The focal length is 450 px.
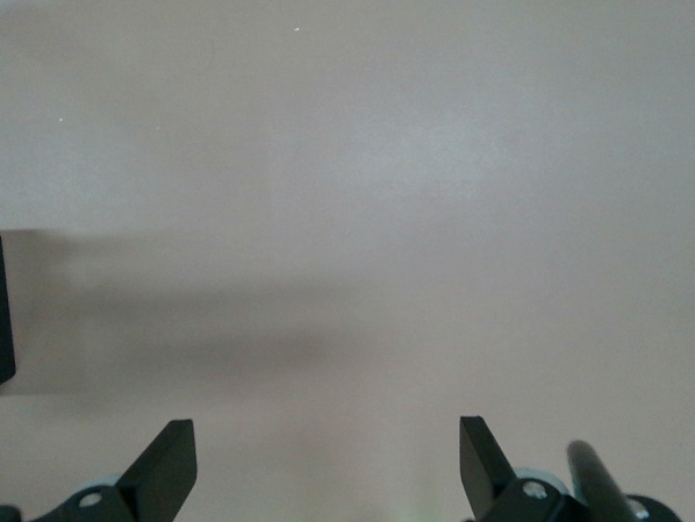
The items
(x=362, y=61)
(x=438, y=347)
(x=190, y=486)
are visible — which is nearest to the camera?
(x=190, y=486)

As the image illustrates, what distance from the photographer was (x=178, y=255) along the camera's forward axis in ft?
2.180

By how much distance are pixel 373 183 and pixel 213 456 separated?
19.18 inches

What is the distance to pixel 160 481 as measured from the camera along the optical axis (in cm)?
12.5

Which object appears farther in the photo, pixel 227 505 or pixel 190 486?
pixel 227 505

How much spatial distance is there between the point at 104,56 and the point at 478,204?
22.37 inches

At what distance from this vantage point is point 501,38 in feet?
2.010

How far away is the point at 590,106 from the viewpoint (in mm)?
620

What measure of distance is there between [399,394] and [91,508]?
0.613 metres

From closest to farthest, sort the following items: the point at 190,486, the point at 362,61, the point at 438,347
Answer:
the point at 190,486, the point at 362,61, the point at 438,347

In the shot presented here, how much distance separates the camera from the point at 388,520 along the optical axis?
70.7 centimetres

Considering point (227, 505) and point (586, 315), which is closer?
point (586, 315)

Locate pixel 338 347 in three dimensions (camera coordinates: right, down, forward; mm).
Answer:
(-13, 129, 674)

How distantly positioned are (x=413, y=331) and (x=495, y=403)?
17.1 centimetres

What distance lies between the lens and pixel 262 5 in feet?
2.027

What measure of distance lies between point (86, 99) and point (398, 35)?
0.449 m

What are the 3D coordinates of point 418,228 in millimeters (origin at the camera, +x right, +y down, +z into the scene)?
(103, -47, 649)

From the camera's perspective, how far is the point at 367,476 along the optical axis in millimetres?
699

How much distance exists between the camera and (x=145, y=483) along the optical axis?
0.116 metres

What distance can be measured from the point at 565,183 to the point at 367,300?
0.330 m

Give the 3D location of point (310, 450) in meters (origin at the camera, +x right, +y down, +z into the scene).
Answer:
(-0.057, 0.294, 0.696)

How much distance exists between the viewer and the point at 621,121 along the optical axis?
621mm

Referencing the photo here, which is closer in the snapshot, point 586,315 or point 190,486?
point 190,486
